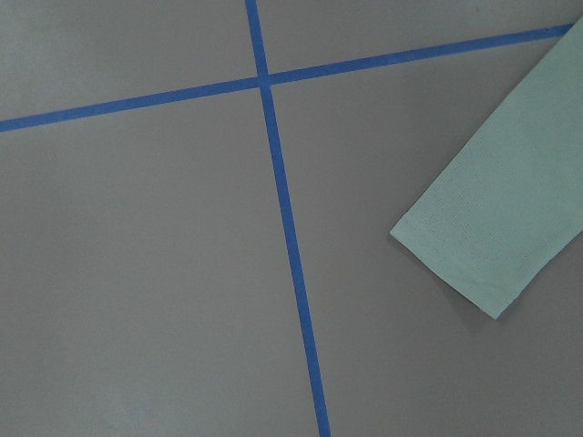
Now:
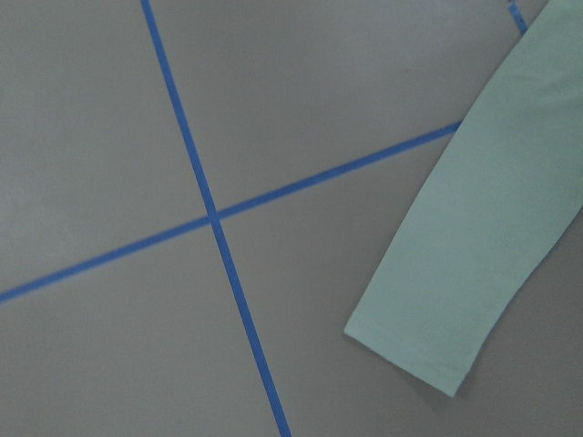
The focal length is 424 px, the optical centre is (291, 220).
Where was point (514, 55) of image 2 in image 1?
out of view
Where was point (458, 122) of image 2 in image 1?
[569, 25]
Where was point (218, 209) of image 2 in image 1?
[270, 73]
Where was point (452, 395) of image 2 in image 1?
[494, 318]
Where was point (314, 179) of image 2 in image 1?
[389, 56]
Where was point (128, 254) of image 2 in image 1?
[160, 104]
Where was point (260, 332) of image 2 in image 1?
[298, 218]
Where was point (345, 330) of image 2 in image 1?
[391, 232]
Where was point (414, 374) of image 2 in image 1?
[458, 291]
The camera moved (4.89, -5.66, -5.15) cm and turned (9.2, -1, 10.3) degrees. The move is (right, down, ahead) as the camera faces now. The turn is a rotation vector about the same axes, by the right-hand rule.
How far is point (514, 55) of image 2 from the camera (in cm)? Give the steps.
Same point in image 1: out of view, so can't triangulate
Estimated depth ~ 47.7 cm
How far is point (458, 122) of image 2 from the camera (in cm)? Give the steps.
Same point in image 1: (569, 25)
Lens distortion: small
With the camera's turn undone = (569, 25) rotated by (-9.2, 1, -10.3) degrees = (529, 57)
Shift in x = 529 - 458 = 71 px
Pixels from centre = 529 - 291 = 238 px
Depth = (focal length * move right - pixels from centre * move ahead) / shift = (424 * 4.89 - 238 * (-5.15)) / 71 = (2073.36 - (-1225.7)) / 71 = 3299.06 / 71 = 46.5 cm
